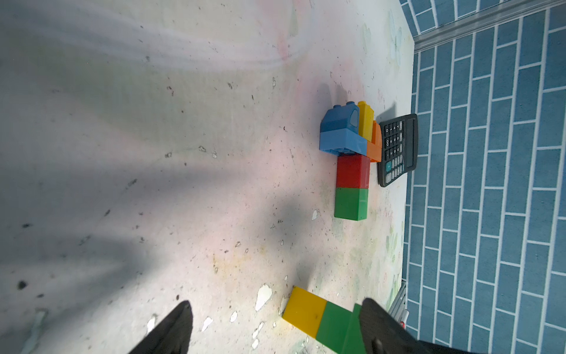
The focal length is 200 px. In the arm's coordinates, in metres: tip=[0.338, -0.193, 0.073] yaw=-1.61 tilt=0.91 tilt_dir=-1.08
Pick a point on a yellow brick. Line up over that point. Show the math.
Yellow brick: at (305, 307)
Where the gripper would land: (210, 265)
Offset right in the image ≈ 0.085 m
Offset up in the image ≈ -0.059 m
Image right, in the arm's axes = (cos(yaw), sin(yaw)) = (cos(-1.61), sin(-1.61)) = (-0.039, -0.999)
Image up, in the arm's axes = (-sin(yaw), cos(yaw)) = (0.999, -0.039)
Move = offset right × image right + offset up × image up = 0.085 × (-0.039, -0.999) + (-0.059) × (0.999, -0.039) = (-0.062, -0.083) m
Target = tip + move = (0.338, -0.193) + (-0.062, -0.083) = (0.276, -0.276) m
Length of the move = √((-0.062)² + (-0.083)²) = 0.104 m
Lined up before moving (within 0.02 m)? 0.104 ≥ 0.02, so no
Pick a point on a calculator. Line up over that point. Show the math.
Calculator: at (399, 129)
Where the gripper would land: (210, 265)
Offset right in the image ≈ 0.407 m
Offset up in the image ≈ 0.147 m
Image right, in the arm's axes = (cos(yaw), sin(yaw)) = (cos(-1.61), sin(-1.61)) = (-0.039, -0.999)
Image up, in the arm's axes = (-sin(yaw), cos(yaw)) = (0.999, -0.039)
Move = offset right × image right + offset up × image up = 0.407 × (-0.039, -0.999) + 0.147 × (0.999, -0.039) = (0.131, -0.412) m
Target = tip + move = (0.338, -0.193) + (0.131, -0.412) = (0.469, -0.605) m
Length of the move = √(0.131² + (-0.412)²) = 0.432 m
Lined up before moving (within 0.02 m)? 0.432 ≥ 0.02, so no
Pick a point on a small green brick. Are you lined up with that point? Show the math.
Small green brick: at (350, 203)
Where the gripper would land: (210, 265)
Offset right in the image ≈ 0.180 m
Offset up in the image ≈ 0.025 m
Image right, in the arm's axes = (cos(yaw), sin(yaw)) = (cos(-1.61), sin(-1.61)) = (-0.039, -0.999)
Image up, in the arm's axes = (-sin(yaw), cos(yaw)) = (0.999, -0.039)
Move = offset right × image right + offset up × image up = 0.180 × (-0.039, -0.999) + 0.025 × (0.999, -0.039) = (0.018, -0.181) m
Target = tip + move = (0.338, -0.193) + (0.018, -0.181) = (0.356, -0.374) m
Length of the move = √(0.018² + (-0.181)²) = 0.182 m
Lined up (within 0.02 m)? 0.182 ≥ 0.02, so no
